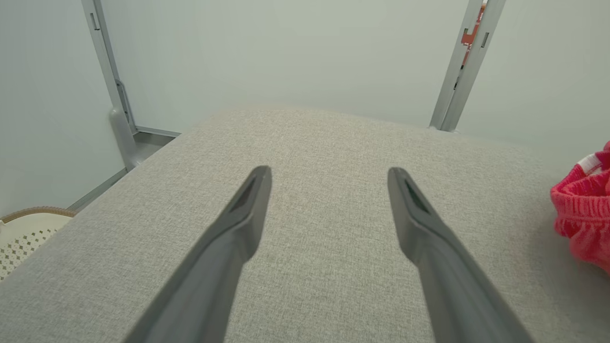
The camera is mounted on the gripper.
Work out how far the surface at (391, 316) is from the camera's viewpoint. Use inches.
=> About 8.2 in.
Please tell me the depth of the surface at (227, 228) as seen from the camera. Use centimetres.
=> About 7.9 cm.
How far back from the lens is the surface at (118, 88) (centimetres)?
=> About 91.6 cm.
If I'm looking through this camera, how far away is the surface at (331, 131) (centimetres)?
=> About 42.8 cm.
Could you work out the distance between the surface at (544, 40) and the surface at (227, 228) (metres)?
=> About 0.841 m.
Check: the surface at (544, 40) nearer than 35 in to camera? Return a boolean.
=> True
